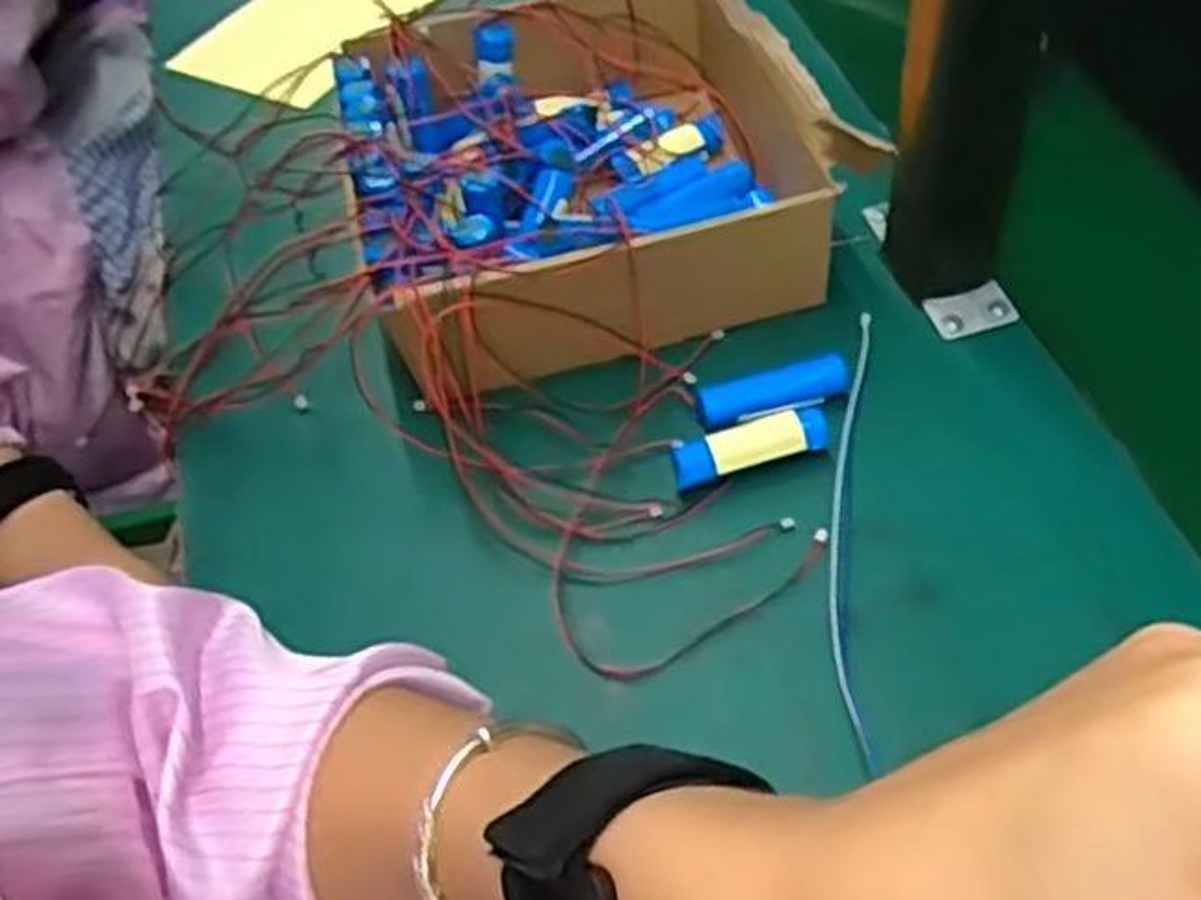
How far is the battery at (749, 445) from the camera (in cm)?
49.2
